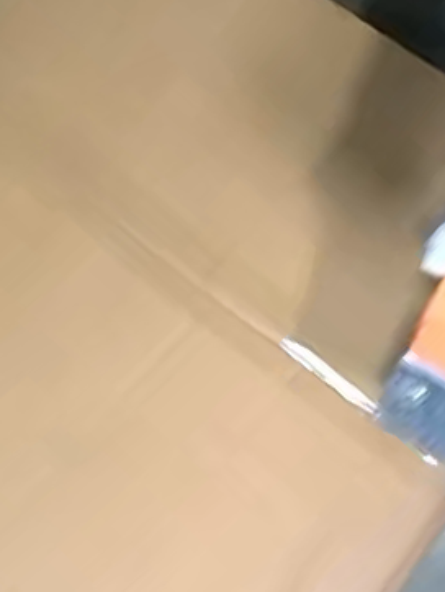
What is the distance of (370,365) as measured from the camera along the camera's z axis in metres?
0.51

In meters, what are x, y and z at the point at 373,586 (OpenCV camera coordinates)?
(0.075, 0.144, 0.464)

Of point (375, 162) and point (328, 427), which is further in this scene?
point (375, 162)

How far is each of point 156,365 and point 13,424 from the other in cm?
8.0

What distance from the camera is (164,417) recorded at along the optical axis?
495 millimetres

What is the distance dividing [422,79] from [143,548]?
329 millimetres

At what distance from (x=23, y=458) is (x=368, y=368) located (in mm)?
187

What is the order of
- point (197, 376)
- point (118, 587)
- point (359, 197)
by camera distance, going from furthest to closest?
point (359, 197) > point (197, 376) > point (118, 587)

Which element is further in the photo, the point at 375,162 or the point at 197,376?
the point at 375,162

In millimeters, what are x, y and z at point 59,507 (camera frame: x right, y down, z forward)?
(-80, 104, 472)

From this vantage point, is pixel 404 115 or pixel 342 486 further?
pixel 404 115

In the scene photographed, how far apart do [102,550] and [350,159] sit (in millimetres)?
270

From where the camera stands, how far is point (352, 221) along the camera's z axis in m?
0.56

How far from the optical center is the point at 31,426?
501 mm

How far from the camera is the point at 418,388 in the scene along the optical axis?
377 millimetres

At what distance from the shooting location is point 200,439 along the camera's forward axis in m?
0.49

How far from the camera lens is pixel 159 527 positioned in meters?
0.47

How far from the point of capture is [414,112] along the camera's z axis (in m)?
0.58

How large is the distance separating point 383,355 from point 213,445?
105 millimetres

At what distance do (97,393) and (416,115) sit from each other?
0.26 metres

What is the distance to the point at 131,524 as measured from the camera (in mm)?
472

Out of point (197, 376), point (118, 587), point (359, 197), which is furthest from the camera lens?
point (359, 197)

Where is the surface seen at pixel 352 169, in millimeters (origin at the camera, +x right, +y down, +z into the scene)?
(79, -77, 571)
